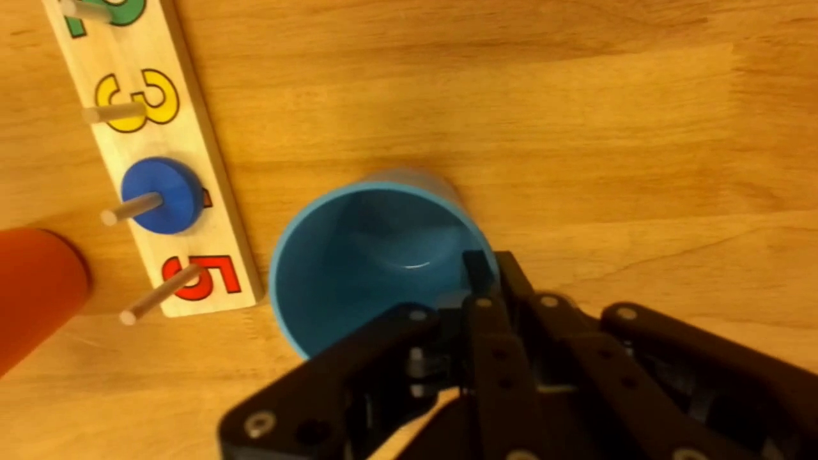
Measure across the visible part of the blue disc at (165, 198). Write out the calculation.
Physical span ≈ 3.8 cm
Edges: (142, 159), (184, 230)
Span in the image = √((184 - 142)² + (230 - 159)²) = 82 px
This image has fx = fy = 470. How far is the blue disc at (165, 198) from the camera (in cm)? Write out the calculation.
Depth = focal length · physical span / span in the image = 470 · 3.8 / 82 = 21.8 cm
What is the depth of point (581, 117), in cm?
20.9
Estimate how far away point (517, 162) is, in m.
0.219
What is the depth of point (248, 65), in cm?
21.8
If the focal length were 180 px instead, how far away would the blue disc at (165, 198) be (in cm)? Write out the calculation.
Depth = focal length · physical span / span in the image = 180 · 3.8 / 82 = 8.3 cm
